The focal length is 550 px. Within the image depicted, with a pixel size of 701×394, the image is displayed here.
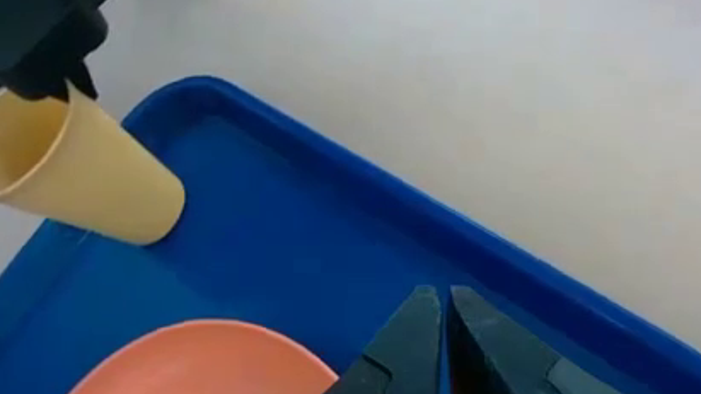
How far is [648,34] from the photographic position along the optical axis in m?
0.300

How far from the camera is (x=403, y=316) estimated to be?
0.088 metres

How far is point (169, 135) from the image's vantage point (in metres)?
0.418

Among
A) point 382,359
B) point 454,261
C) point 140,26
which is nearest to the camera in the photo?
point 382,359

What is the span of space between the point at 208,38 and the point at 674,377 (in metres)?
0.388

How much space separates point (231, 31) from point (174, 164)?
11.3cm

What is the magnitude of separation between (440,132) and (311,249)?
0.105m

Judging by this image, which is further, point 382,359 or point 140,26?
point 140,26

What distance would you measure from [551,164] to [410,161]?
0.082 m

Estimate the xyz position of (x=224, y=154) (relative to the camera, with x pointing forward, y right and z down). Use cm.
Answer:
(39.2, -8.5, -2.9)

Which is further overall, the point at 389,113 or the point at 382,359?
the point at 389,113

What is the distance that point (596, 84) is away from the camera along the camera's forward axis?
0.992ft

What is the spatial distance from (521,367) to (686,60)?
286 mm

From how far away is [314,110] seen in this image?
1.234 ft

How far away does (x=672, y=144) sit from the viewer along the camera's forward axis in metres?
0.273

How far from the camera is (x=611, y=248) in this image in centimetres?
26.7

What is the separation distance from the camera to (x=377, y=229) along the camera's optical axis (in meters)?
0.321

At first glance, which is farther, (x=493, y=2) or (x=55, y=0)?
(x=493, y=2)

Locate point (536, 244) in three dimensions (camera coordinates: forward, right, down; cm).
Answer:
(28.2, 9.8, 2.5)

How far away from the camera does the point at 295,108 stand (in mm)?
382

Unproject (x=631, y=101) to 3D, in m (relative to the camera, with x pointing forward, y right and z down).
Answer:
(0.290, 0.153, -0.052)

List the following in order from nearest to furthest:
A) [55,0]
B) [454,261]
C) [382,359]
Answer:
[382,359] < [55,0] < [454,261]

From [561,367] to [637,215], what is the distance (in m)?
0.231
